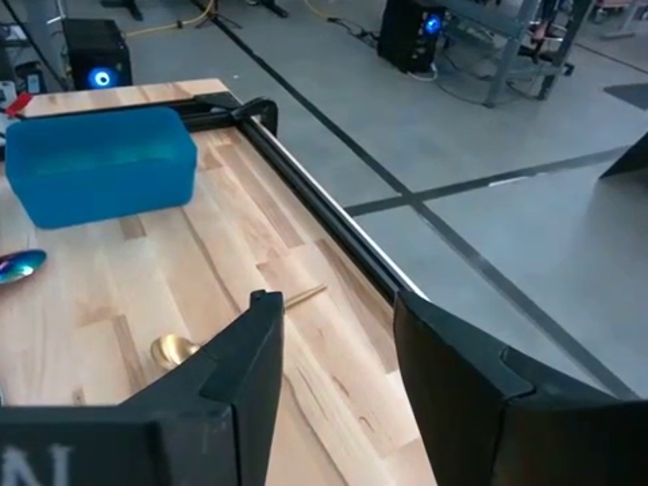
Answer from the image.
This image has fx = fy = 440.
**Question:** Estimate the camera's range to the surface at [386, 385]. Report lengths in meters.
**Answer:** Around 0.36 meters.

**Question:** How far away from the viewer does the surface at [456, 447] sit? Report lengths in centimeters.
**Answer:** That's 8 centimeters.

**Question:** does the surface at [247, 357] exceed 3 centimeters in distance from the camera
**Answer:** yes

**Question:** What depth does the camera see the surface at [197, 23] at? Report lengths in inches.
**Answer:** About 149 inches.

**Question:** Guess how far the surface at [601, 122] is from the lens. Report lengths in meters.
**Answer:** Depth: 3.11 meters.

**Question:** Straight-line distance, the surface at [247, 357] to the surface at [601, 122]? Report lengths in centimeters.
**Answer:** My estimate is 371 centimeters.

